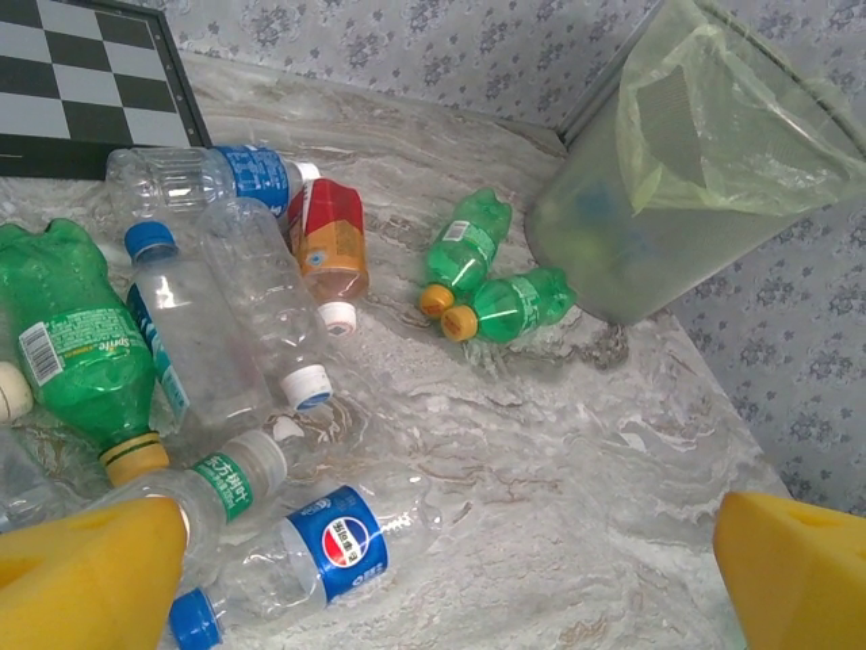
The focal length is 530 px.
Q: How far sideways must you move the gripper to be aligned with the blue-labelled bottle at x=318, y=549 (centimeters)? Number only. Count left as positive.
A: +6.9
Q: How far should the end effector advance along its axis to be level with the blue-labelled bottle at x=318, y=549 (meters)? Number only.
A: 0.138
